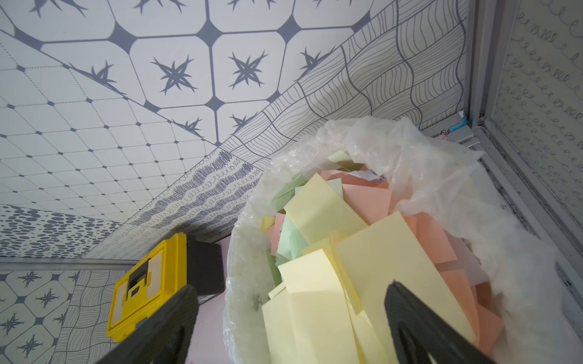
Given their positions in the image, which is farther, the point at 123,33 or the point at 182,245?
the point at 182,245

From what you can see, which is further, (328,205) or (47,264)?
(47,264)

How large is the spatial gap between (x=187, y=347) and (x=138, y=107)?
0.977ft

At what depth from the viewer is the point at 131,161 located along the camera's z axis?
0.365 meters

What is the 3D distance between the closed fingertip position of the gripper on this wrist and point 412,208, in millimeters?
97

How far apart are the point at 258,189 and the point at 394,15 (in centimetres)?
24.7

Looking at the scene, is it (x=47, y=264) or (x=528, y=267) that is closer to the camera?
(x=528, y=267)

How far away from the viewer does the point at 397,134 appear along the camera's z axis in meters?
0.148

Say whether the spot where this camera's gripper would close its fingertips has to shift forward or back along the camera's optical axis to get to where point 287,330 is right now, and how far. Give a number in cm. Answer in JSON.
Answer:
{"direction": "forward", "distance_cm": 7.0}

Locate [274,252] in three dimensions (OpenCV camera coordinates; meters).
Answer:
(-0.017, 0.085, 0.251)

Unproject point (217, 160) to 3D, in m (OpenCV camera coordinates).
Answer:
(-0.140, -0.031, 0.399)

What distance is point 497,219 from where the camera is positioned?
103 millimetres

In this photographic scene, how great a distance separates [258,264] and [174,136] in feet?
0.782

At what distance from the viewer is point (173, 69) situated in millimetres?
248

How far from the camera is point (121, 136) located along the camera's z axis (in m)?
0.316

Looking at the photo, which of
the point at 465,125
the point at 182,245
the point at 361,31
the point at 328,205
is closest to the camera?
the point at 328,205

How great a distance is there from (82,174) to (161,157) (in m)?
0.152

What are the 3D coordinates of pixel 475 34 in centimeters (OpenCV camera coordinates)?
(23.6, -16.8, 25.6)

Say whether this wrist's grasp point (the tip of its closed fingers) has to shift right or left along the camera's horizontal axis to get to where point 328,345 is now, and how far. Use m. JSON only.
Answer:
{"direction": "right", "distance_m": 0.026}

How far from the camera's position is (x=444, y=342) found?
61 mm

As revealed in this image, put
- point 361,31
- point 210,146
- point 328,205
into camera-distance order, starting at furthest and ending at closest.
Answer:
point 210,146, point 361,31, point 328,205

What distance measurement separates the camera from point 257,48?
24.2 cm

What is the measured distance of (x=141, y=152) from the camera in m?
0.352

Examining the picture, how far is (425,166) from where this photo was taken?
0.131 m

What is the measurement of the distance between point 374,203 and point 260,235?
13.9 cm

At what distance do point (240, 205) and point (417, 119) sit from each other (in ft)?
1.526

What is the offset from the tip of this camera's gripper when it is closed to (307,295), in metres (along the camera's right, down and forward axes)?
(0.014, 0.034, 0.062)
